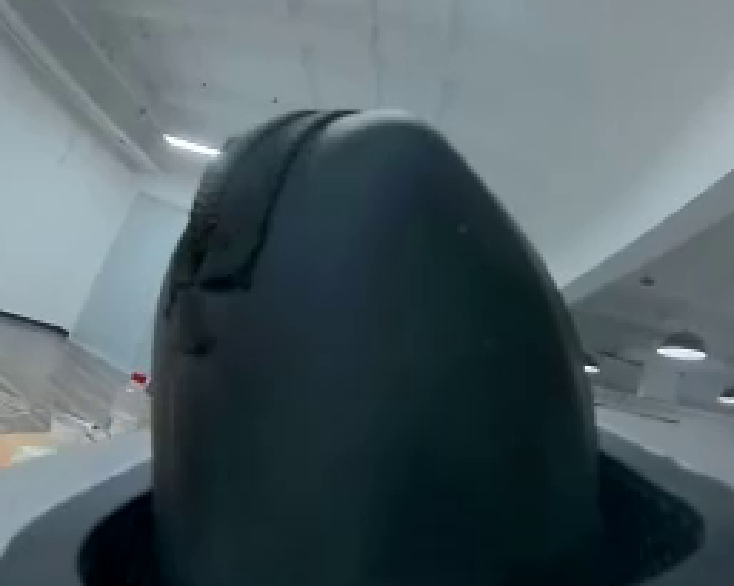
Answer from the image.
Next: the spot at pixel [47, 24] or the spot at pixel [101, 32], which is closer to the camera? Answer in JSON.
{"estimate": "spot at pixel [47, 24]"}
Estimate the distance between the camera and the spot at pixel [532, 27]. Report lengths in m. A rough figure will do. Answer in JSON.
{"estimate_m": 2.5}
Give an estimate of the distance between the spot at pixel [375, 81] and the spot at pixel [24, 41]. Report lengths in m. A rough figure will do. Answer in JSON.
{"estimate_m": 3.8}
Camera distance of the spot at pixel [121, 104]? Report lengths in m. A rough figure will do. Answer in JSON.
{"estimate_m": 4.8}
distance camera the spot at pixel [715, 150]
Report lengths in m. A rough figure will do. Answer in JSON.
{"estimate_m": 1.4}
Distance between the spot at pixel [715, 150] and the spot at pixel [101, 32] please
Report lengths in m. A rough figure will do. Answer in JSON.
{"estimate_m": 5.7}
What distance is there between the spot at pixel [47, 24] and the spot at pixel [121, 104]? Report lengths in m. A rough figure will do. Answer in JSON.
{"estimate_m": 1.5}
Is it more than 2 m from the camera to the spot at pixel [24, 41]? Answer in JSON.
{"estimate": true}
